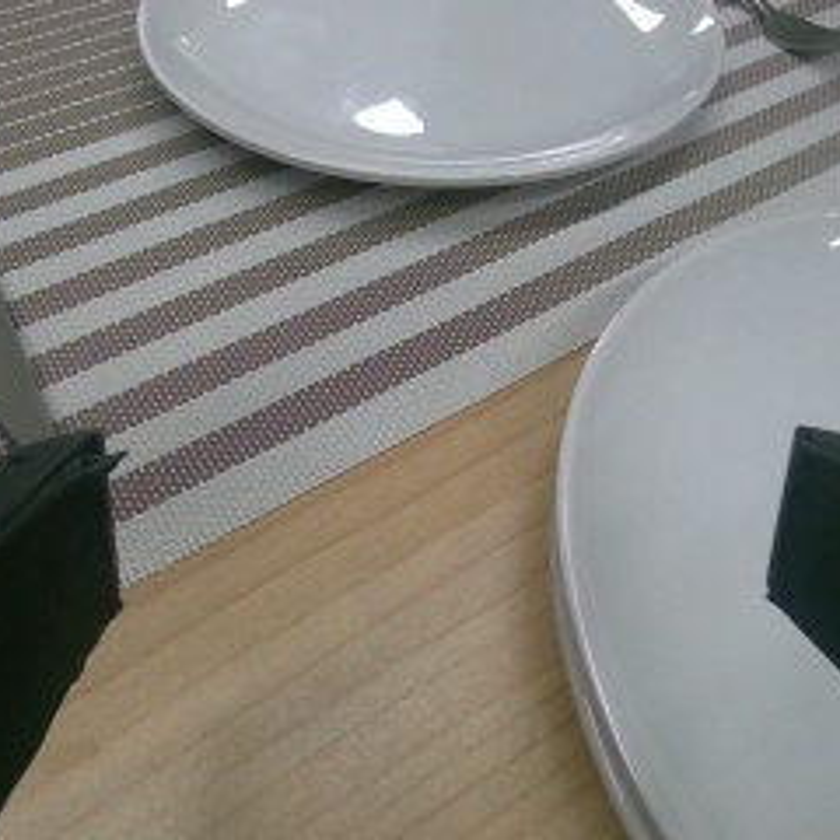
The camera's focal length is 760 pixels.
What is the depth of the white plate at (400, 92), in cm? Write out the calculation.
Real size ≈ 16.4 cm
Edges: (169, 92), (708, 92)
Size in pixels = 708 - 169 = 539 px
Depth = focal length · real size / size in pixels = 760 · 16.4 / 539 = 23.1 cm
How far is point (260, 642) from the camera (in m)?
0.150
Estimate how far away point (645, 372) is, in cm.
16.6
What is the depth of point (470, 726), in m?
0.141
